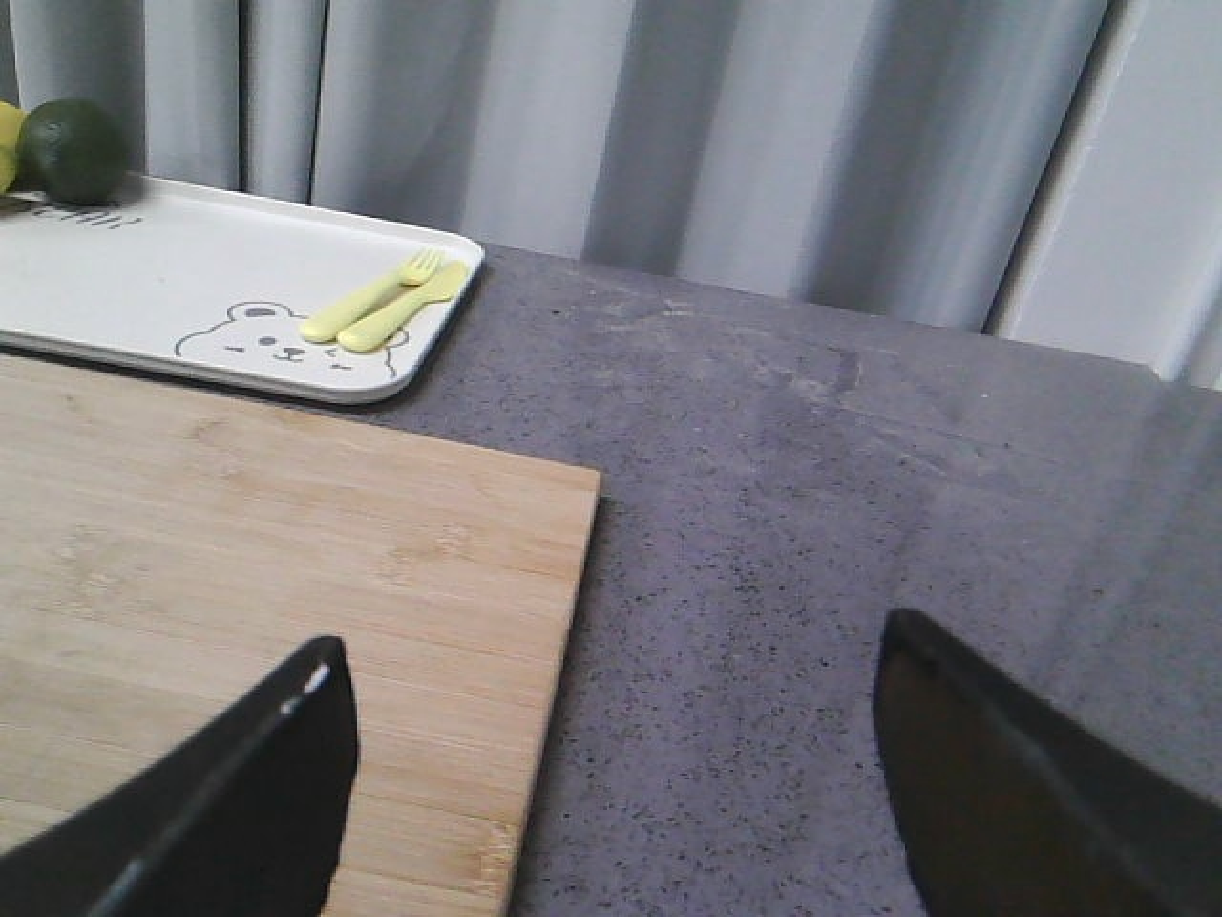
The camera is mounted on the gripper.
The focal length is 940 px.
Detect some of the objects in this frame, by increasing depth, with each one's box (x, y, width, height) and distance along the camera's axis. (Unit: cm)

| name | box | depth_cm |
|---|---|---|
| wooden cutting board | [0, 357, 598, 560] | 34.6 |
| yellow spoon | [336, 262, 134, 91] | 55.9 |
| white tray | [0, 178, 483, 225] | 58.6 |

